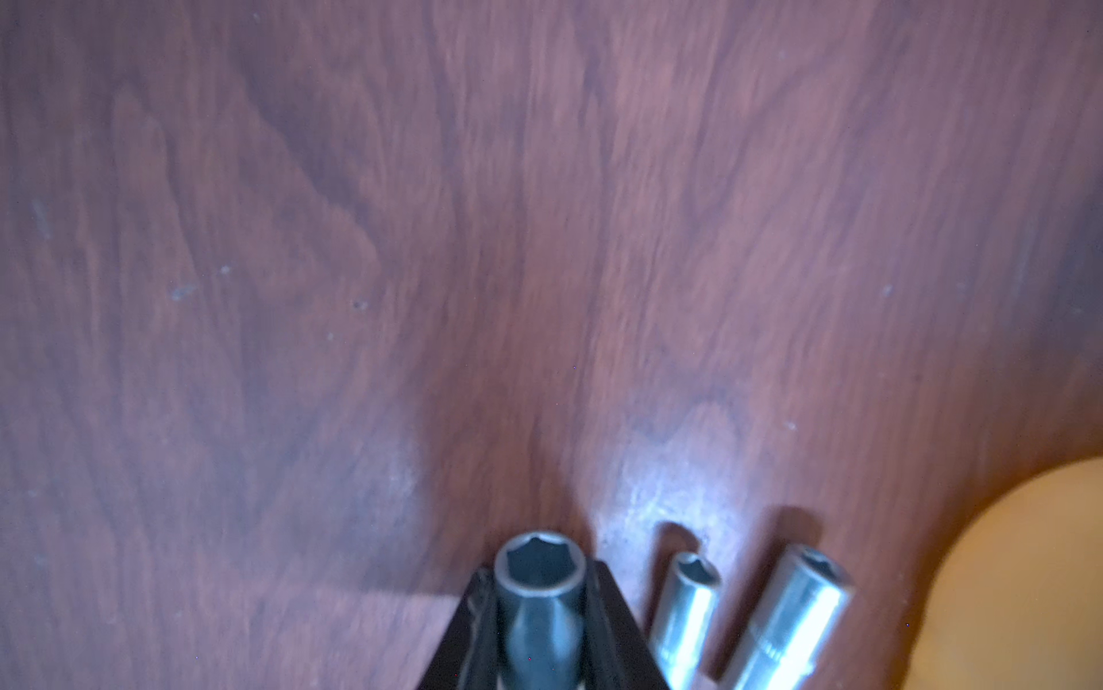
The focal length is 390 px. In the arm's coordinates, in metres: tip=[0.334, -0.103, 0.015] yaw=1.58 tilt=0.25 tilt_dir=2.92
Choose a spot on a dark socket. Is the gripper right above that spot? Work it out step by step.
Dark socket: at (540, 627)
Where the gripper would land: (545, 568)
Gap right in the picture ≈ -0.002 m
Gap up in the picture ≈ 0.002 m
Picture right, in the arm's axes = (cos(yaw), sin(yaw)) = (cos(1.58), sin(1.58)) = (-0.009, 1.000)
Picture up, in the arm's axes = (-sin(yaw), cos(yaw)) = (-1.000, -0.009)
Move = gap right × picture right + gap up × picture up = -0.002 × (-0.009, 1.000) + 0.002 × (-1.000, -0.009) = (-0.002, -0.002) m
New position = tip + move = (0.334, -0.103) + (-0.002, -0.002) = (0.332, -0.105) m
Length of the move = √((-0.002)² + (-0.002)²) = 0.003 m
Lined up (within 0.02 m)? 0.003 < 0.02, so yes
